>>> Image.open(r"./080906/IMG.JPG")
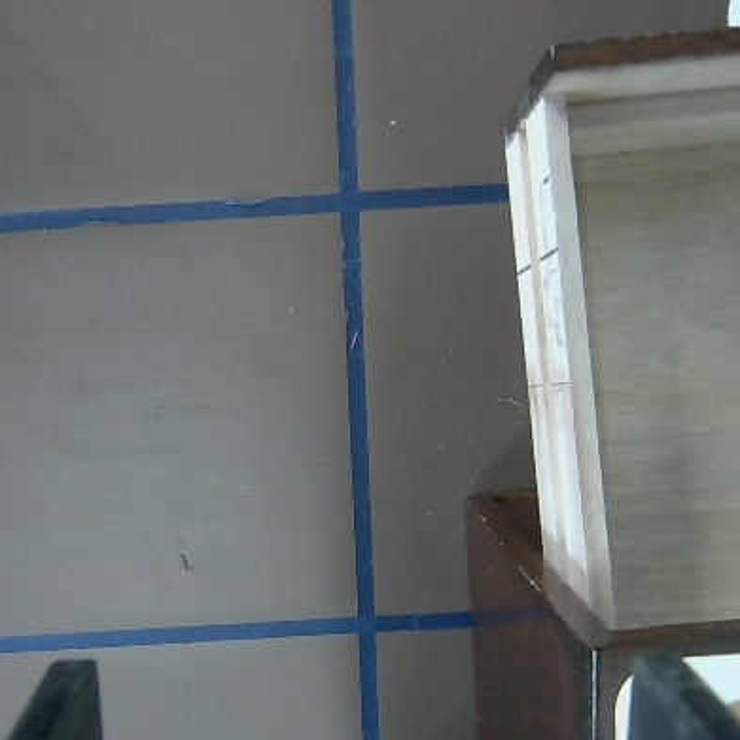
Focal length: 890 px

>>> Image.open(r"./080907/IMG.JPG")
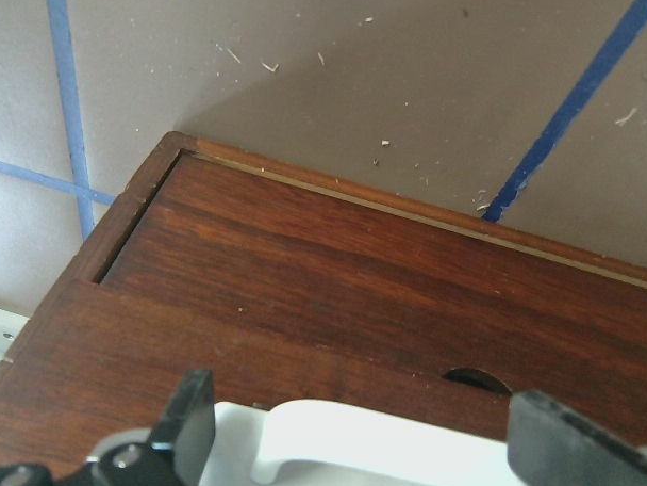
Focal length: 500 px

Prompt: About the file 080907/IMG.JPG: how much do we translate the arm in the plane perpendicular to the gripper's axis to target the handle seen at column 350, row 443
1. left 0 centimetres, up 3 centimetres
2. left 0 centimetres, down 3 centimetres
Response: 2

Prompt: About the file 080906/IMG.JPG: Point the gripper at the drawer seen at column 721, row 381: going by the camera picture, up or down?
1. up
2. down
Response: 1

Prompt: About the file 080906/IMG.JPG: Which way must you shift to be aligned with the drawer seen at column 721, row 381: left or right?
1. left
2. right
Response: 2

